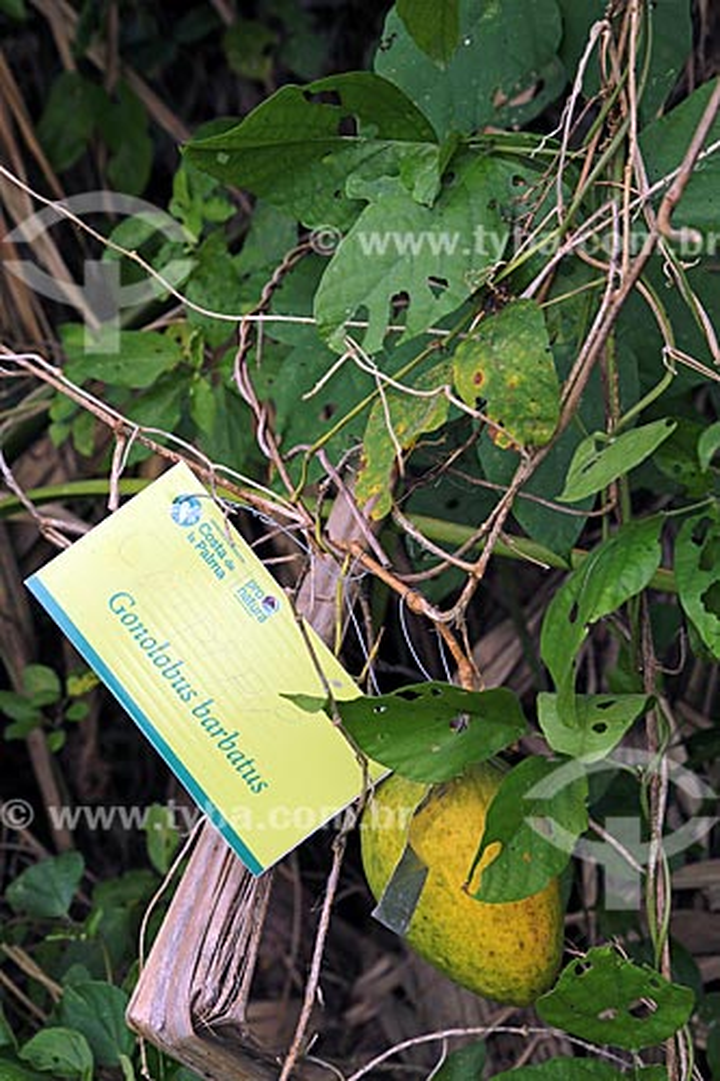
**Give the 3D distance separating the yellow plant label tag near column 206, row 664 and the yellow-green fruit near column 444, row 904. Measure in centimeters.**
12.3 cm

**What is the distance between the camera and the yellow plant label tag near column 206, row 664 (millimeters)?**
833 mm

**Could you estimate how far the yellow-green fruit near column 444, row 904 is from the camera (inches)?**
31.8 in

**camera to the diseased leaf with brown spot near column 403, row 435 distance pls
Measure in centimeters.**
81.5 cm

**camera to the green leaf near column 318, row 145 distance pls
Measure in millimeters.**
843 mm

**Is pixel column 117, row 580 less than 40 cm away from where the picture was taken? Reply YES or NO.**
NO

